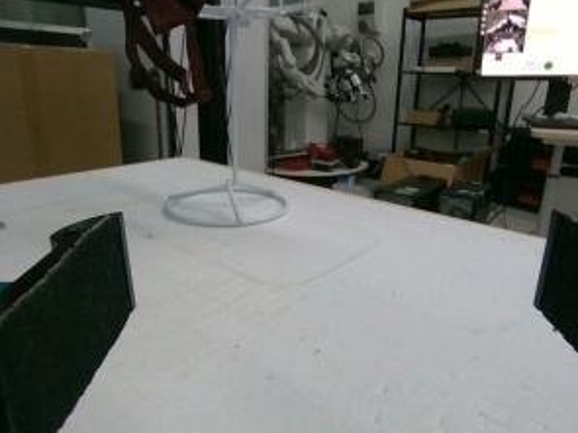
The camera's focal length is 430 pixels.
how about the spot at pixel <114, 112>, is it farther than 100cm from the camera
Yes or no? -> yes
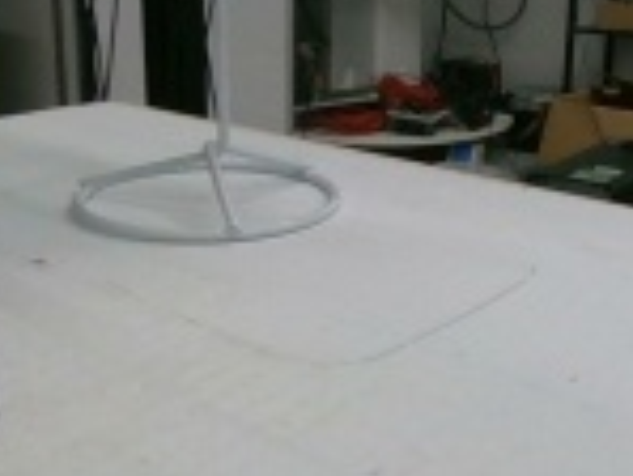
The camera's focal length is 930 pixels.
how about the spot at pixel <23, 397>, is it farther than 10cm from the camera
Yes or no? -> yes
